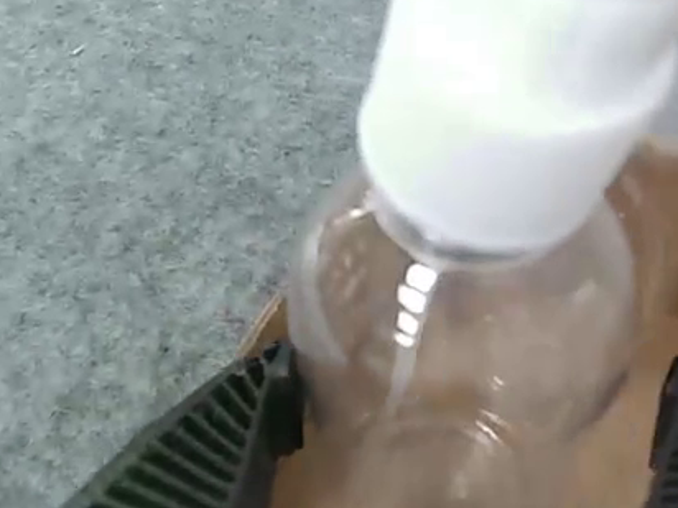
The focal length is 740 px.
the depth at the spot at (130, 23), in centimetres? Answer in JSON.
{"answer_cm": 25}
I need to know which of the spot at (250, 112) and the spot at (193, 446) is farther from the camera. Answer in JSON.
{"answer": "spot at (250, 112)"}
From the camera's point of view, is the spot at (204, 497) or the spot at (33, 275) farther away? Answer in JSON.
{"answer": "spot at (33, 275)"}
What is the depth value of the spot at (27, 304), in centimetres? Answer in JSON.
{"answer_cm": 19}
